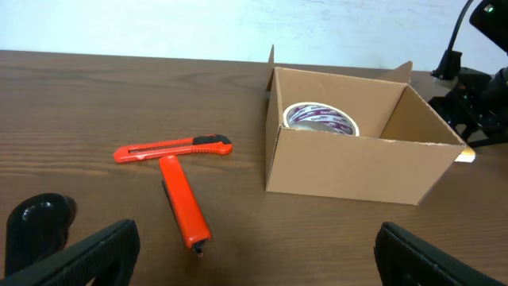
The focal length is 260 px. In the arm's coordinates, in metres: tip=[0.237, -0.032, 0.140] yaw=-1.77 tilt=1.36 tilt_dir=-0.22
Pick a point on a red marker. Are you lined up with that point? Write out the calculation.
Red marker: pixel (184, 210)
Going straight down, the gripper lands: below the image
Error right in the image ~ -0.052 m
Error up in the image ~ 0.091 m
Image right, in the arm's axes = (cos(yaw), sin(yaw)) = (cos(-1.77), sin(-1.77)) = (-0.198, -0.980)
Image up, in the arm's axes = (-sin(yaw), cos(yaw)) = (0.980, -0.198)
Move = error right * image right + error up * image up = -0.052 * (-0.198, -0.980) + 0.091 * (0.980, -0.198) = (0.099, 0.033) m
Goal = tip + move = (0.237, -0.032) + (0.099, 0.033) = (0.336, 0.001) m
Length of the move = sqrt(0.099**2 + 0.033**2) = 0.104 m
Lined up (within 0.02 m)? 0.104 >= 0.02, so no
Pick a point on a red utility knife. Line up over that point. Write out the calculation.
Red utility knife: pixel (171, 147)
Going straight down, the gripper lands: below the image
Error right in the image ~ -0.097 m
Error up in the image ~ 0.209 m
Image right, in the arm's axes = (cos(yaw), sin(yaw)) = (cos(-1.77), sin(-1.77)) = (-0.198, -0.980)
Image up, in the arm's axes = (-sin(yaw), cos(yaw)) = (0.980, -0.198)
Move = error right * image right + error up * image up = -0.097 * (-0.198, -0.980) + 0.209 * (0.980, -0.198) = (0.224, 0.054) m
Goal = tip + move = (0.237, -0.032) + (0.224, 0.054) = (0.461, 0.022) m
Length of the move = sqrt(0.224**2 + 0.054**2) = 0.230 m
Lined up already (within 0.02 m)? 0.230 >= 0.02, so no
